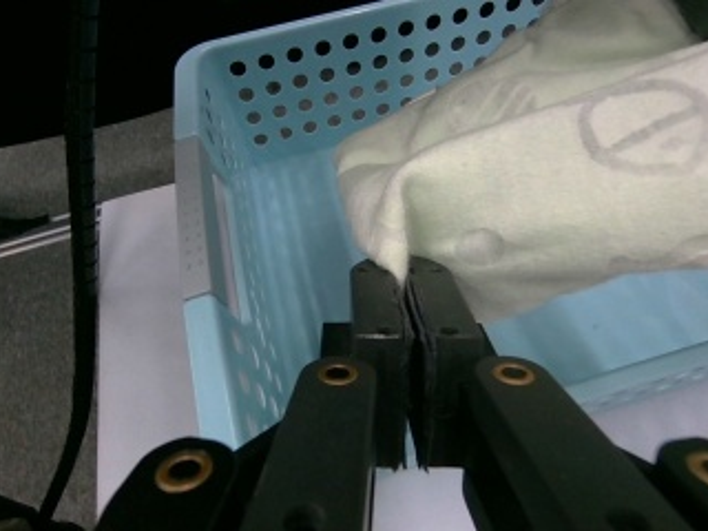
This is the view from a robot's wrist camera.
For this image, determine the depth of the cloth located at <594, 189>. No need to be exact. The depth is 0.10 meters.
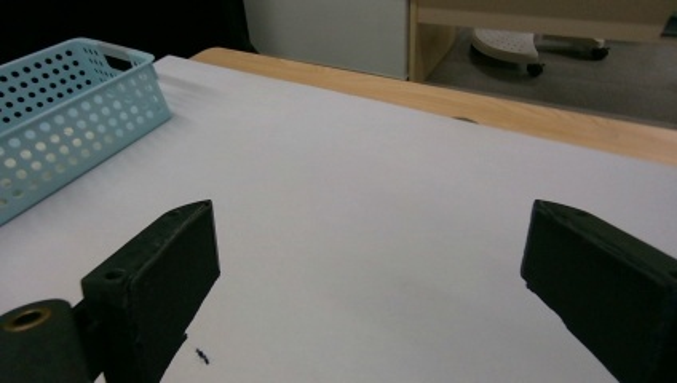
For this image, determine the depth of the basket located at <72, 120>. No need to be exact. The depth is 0.37 meters.
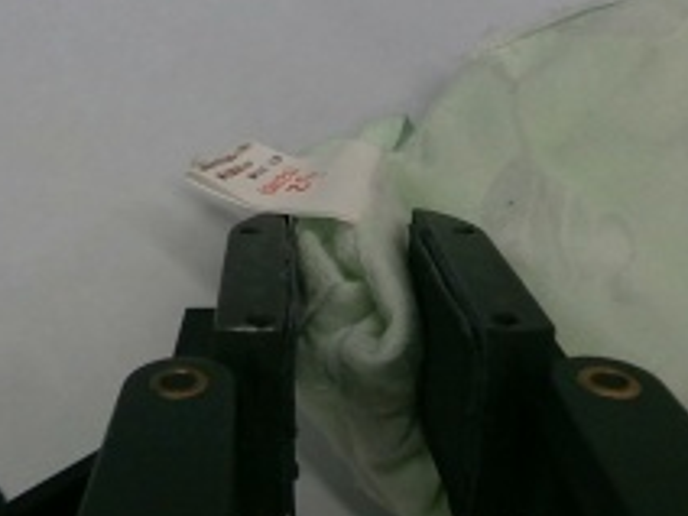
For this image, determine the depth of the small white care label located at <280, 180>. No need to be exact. The depth is 0.10 meters.
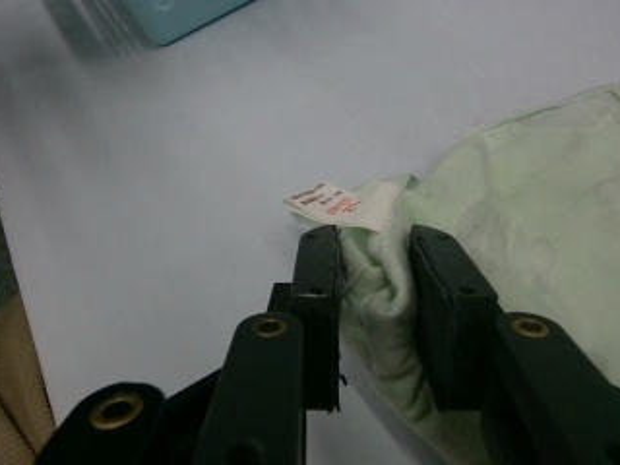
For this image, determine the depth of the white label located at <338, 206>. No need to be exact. The depth is 0.11 meters.
